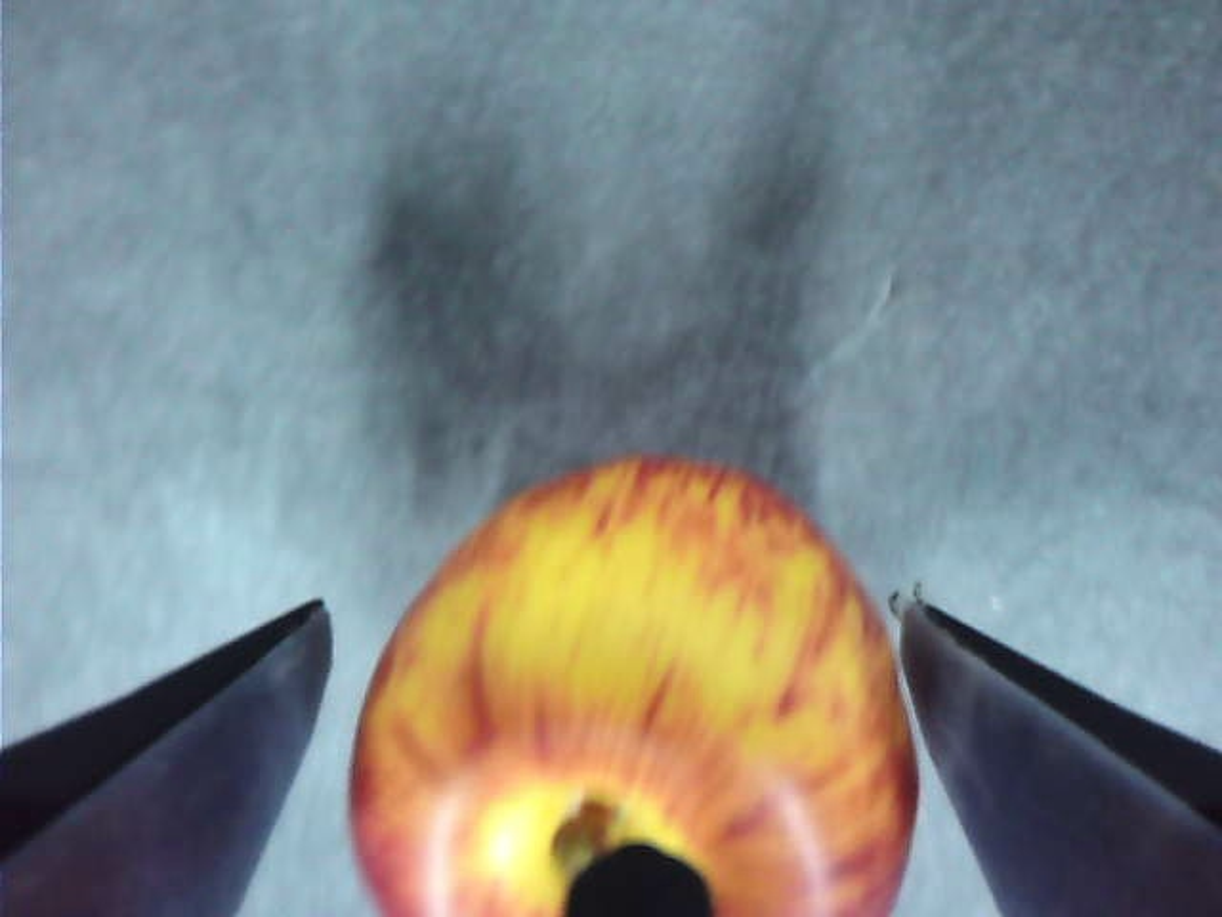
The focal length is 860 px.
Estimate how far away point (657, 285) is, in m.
0.14
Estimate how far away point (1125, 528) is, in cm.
15.3
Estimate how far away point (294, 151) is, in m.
0.14
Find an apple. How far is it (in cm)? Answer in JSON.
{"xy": [631, 688], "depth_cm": 9.3}
